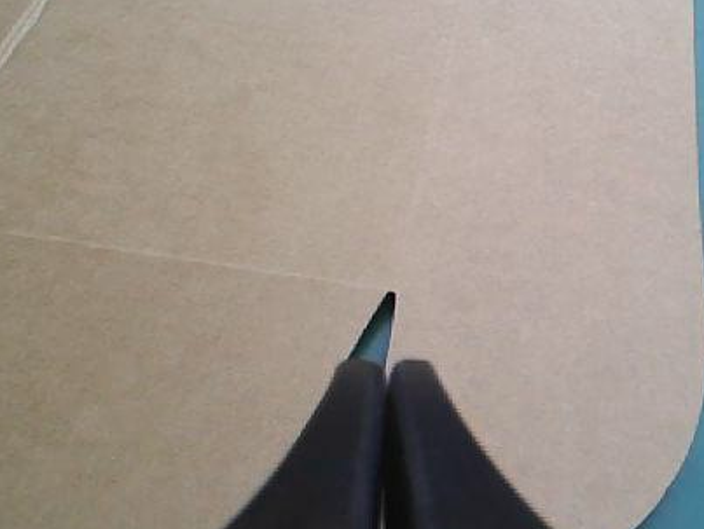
Straight-line distance, the spot at pixel (528, 95) to the spot at pixel (266, 271)?
Options: 0.130 m | 0.244 m | 0.069 m | 0.459 m
Answer:
0.130 m
What distance is there between the spot at pixel (103, 166) and the spot at pixel (390, 327)?
Options: 0.080 m | 0.052 m | 0.123 m
Answer:
0.123 m
How far is the spot at pixel (598, 145) from where the picture was taken?
Options: 0.584 m | 0.322 m | 1.920 m | 1.059 m
Answer:
0.322 m
